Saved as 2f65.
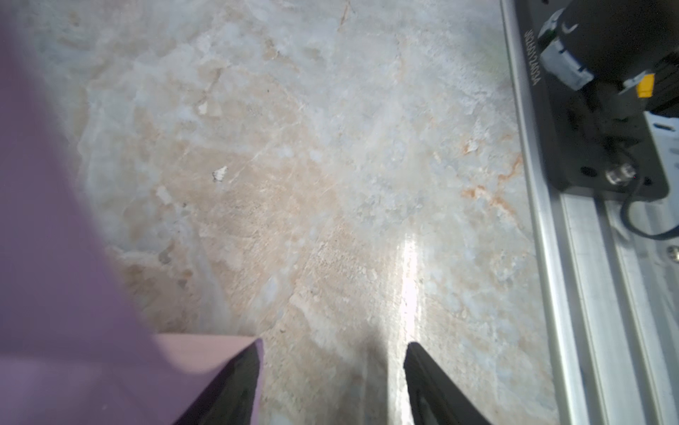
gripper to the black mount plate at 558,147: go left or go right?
Right
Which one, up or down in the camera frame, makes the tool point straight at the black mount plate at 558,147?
Up
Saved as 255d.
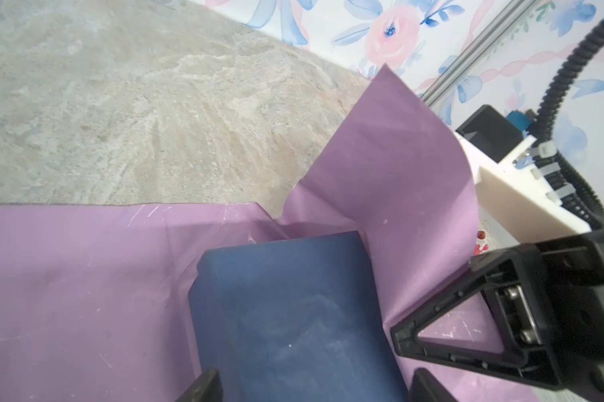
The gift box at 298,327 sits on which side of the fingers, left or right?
Left
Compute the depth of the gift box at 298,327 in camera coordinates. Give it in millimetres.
164 mm
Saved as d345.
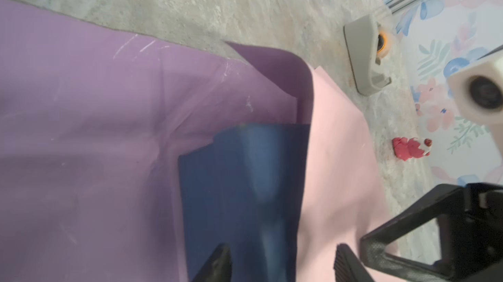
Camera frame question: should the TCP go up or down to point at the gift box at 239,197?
Up
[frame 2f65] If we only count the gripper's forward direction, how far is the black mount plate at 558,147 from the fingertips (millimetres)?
86 mm
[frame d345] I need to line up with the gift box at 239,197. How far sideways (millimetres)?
Left by 20 mm
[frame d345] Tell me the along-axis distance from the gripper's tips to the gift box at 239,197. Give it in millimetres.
14 mm
